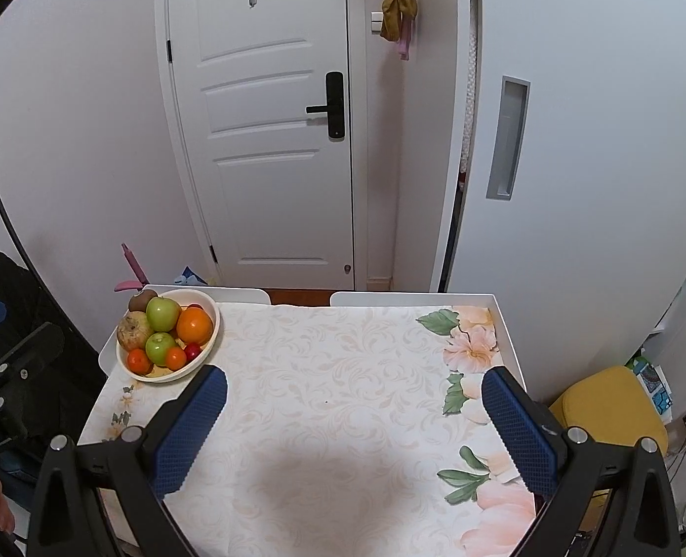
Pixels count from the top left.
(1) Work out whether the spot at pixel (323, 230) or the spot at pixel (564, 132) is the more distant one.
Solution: the spot at pixel (323, 230)
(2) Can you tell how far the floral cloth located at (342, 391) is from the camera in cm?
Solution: 38.1 centimeters
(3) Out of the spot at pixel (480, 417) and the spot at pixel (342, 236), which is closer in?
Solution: the spot at pixel (480, 417)
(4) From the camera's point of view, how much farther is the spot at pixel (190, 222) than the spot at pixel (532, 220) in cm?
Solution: 92.9 centimeters
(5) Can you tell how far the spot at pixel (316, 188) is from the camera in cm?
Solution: 127.3 centimeters
